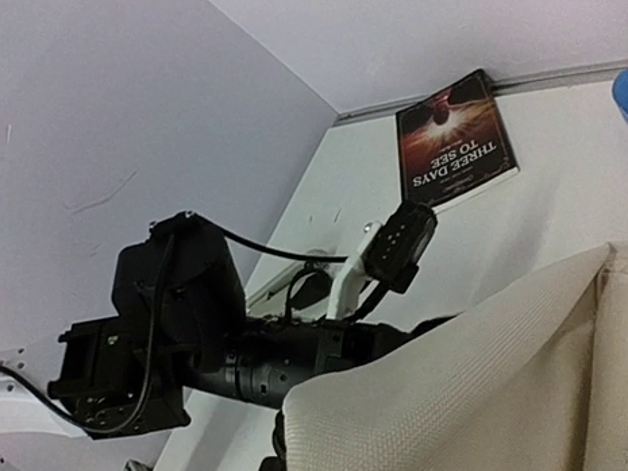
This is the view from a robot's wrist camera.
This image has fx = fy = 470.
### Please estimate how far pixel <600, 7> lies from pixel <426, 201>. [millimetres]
308 mm

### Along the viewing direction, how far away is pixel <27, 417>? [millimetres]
265 mm

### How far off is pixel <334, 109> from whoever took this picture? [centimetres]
88.5 cm

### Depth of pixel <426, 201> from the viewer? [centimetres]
53.5 cm

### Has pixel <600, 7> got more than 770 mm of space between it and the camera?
No

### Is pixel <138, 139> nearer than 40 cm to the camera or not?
No

